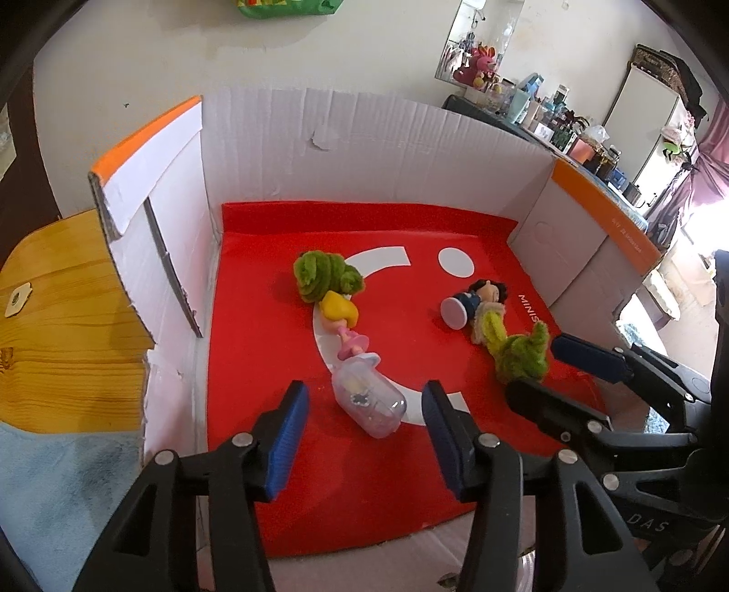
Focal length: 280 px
Q1. With the spot at pixel (452, 447) as zero, what's the depth of the spot at pixel (483, 374) in centimeters? Digits only.
A1. 8.1

Q2. How long would a straight line from the spot at pixel (300, 294) to the spot at pixel (483, 374) be in centimeters? Digits only.
A2. 11.8

Q3. Depth estimate for the spot at pixel (237, 349), please. Give it in centimeters. Digits only.
A3. 13.7

